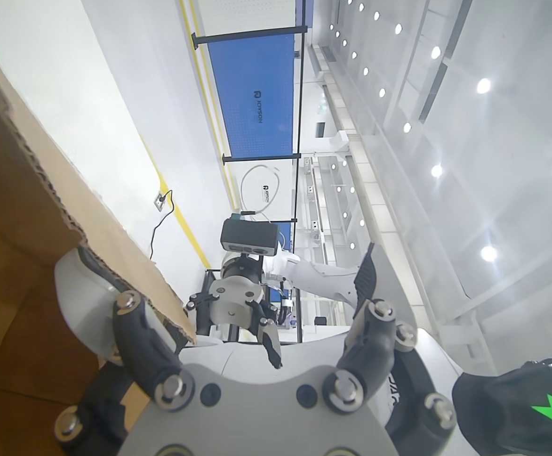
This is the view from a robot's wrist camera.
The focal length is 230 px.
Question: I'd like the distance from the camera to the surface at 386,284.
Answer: I'd say 10.1 cm.

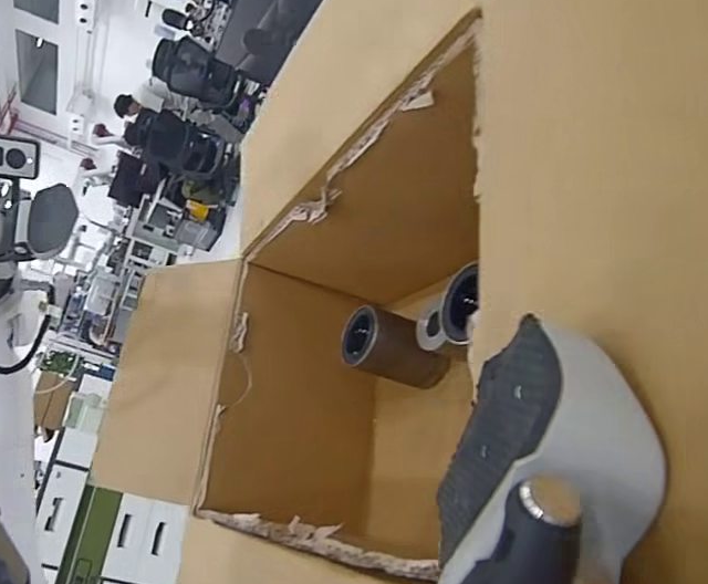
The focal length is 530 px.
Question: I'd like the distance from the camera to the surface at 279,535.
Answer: I'd say 27.0 cm.

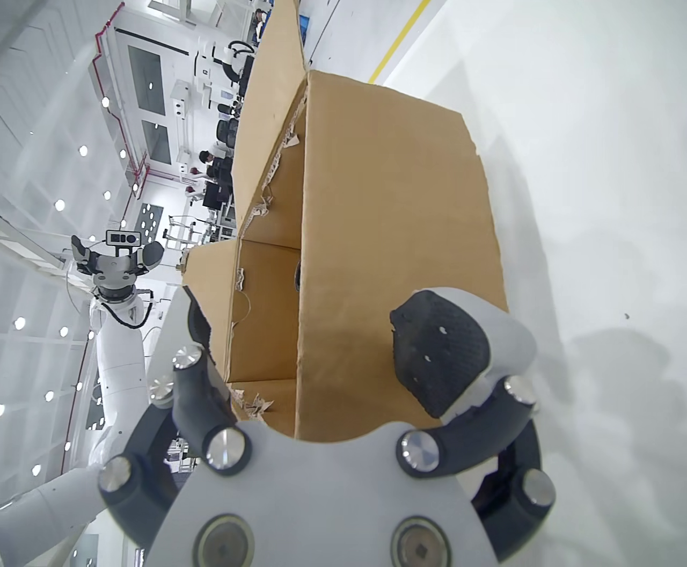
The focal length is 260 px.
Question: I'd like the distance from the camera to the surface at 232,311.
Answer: I'd say 39.0 cm.

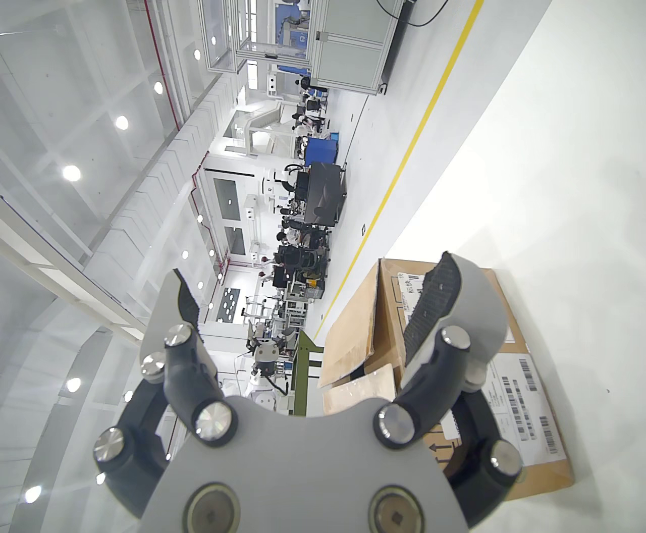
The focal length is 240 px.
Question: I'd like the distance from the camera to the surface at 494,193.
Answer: I'd say 31.7 cm.

